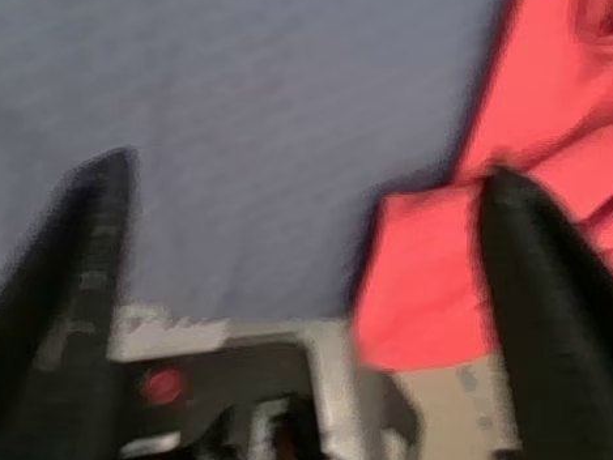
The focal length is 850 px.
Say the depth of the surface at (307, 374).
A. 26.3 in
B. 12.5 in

A

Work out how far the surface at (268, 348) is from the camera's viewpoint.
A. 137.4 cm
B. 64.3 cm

B

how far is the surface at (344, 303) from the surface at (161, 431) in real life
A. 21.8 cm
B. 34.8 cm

B

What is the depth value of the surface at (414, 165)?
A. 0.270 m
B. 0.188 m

A

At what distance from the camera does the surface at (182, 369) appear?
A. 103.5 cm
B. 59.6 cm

B

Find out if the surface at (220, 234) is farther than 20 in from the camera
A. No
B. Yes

A

